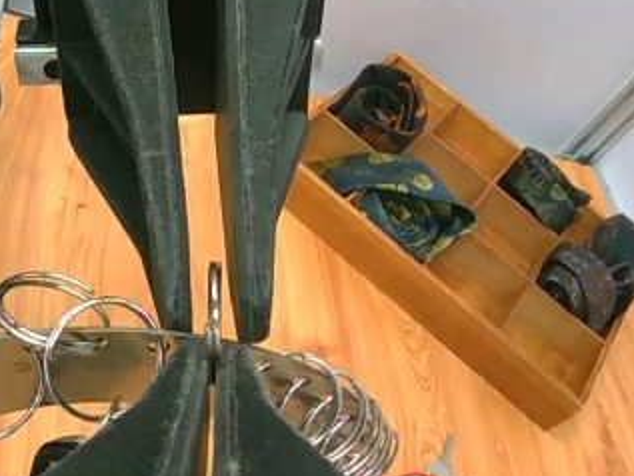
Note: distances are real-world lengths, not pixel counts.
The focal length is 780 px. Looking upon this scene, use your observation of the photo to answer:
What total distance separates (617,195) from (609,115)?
0.100 meters

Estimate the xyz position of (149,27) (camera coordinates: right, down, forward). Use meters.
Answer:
(-0.031, -0.039, 0.144)

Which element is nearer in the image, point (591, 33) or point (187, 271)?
point (187, 271)

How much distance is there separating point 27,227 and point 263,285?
480 mm

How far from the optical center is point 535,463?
2.164 feet

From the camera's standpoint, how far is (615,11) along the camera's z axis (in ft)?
2.918

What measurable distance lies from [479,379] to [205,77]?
556 millimetres

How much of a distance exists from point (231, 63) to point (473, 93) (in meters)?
0.845

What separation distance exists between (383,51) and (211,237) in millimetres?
345

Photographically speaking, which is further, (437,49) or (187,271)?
(437,49)

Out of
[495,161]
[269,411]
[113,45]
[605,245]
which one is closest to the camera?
[269,411]

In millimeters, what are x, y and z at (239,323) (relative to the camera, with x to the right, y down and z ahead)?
(-15, 16, 149)

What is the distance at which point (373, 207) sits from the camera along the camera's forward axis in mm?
694

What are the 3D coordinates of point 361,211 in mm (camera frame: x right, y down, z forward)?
(38, -23, 698)

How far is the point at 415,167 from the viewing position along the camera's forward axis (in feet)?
2.373

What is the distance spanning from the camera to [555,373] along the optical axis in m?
0.726

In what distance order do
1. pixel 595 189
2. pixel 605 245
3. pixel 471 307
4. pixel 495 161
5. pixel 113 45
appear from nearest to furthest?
pixel 113 45 → pixel 471 307 → pixel 605 245 → pixel 495 161 → pixel 595 189

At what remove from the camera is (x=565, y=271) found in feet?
2.330

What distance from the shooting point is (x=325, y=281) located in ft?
2.235

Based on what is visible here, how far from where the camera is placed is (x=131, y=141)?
0.157 meters

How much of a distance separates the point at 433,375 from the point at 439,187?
0.167 m

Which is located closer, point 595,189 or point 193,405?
point 193,405

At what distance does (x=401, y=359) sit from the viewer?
664 millimetres
